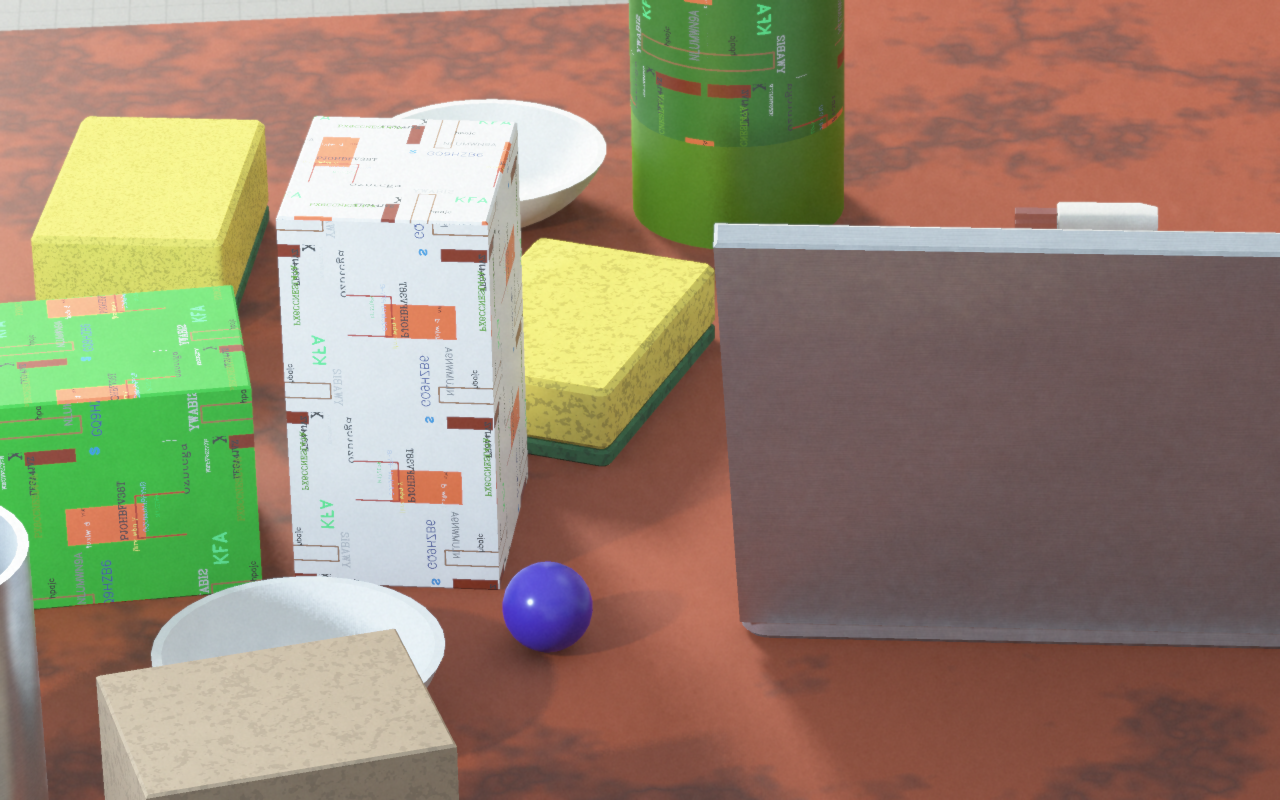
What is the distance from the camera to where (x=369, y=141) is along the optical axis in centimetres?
167.7

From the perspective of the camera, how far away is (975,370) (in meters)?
1.520

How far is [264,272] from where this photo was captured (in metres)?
1.886

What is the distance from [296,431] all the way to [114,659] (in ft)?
0.295

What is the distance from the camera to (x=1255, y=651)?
1.641 m

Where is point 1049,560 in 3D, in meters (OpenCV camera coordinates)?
(0.122, 0.048, 1.607)

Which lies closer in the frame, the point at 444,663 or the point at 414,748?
the point at 414,748

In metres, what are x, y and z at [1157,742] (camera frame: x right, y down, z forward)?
(0.154, 0.102, 1.595)

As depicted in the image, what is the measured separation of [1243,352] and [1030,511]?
0.106 metres

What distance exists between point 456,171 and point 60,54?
43.9 cm

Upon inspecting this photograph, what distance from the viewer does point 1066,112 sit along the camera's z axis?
199.5 centimetres

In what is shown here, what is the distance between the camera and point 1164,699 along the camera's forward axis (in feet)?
5.304

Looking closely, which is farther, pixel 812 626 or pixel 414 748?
pixel 812 626

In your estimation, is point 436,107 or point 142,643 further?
point 436,107

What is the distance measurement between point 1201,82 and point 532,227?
0.275 meters

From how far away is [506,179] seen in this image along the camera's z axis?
1.665 meters

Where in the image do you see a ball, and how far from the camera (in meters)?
(547, 606), 1.631 meters

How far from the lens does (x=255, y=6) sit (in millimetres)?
3637
